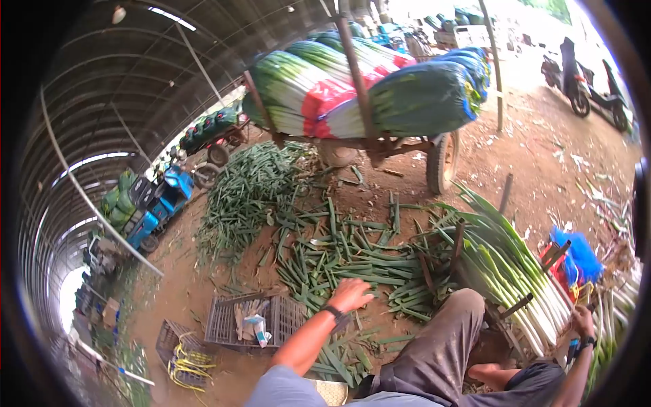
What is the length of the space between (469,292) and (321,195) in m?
1.340

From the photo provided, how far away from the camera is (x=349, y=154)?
171.0 centimetres

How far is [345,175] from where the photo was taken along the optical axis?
1.691m

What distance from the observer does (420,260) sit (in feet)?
3.177

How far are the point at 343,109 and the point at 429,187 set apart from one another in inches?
26.47

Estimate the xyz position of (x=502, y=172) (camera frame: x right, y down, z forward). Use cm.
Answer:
(119.8, -26.6, 108.1)

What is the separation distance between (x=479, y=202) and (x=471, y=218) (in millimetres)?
95

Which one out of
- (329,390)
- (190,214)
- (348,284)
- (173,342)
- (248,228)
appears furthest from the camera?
(190,214)

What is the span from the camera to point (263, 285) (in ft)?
4.120

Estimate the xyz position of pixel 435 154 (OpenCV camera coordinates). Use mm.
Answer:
(532, -283, 950)

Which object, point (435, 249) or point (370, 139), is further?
point (435, 249)

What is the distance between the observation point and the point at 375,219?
4.223 feet

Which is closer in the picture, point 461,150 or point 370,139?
point 370,139

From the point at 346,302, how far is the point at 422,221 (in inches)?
31.82

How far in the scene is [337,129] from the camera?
0.864 m

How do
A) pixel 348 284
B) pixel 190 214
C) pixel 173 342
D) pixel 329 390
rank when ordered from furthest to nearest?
pixel 190 214, pixel 173 342, pixel 329 390, pixel 348 284

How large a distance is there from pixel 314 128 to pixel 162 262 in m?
2.577

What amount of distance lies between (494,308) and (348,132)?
3.136ft

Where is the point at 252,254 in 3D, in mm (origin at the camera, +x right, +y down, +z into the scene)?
(-605, 338, 1468)

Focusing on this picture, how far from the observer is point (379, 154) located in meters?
0.728

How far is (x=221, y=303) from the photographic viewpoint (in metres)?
0.873

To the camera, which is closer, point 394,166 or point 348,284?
point 348,284

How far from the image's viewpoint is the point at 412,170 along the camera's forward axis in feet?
4.763
